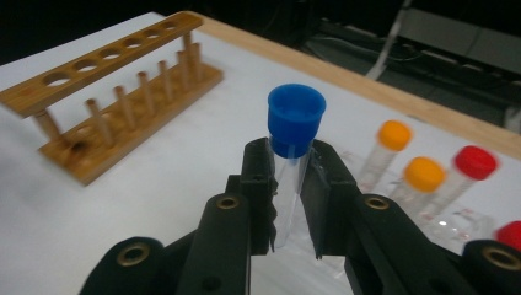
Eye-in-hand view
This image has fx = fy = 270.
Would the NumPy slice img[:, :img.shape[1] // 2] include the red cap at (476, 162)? no
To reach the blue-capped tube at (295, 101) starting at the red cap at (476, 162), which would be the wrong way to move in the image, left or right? right
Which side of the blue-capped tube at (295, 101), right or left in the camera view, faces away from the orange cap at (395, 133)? left
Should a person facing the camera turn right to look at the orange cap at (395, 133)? no
